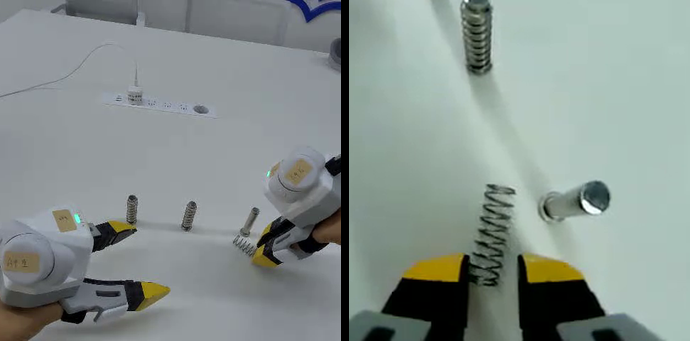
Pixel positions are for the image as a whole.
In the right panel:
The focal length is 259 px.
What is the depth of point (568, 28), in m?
0.175
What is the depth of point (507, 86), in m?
0.156
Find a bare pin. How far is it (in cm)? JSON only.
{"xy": [575, 202], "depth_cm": 8.2}
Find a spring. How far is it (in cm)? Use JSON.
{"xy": [490, 237], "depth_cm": 12.5}
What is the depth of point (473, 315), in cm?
11.0
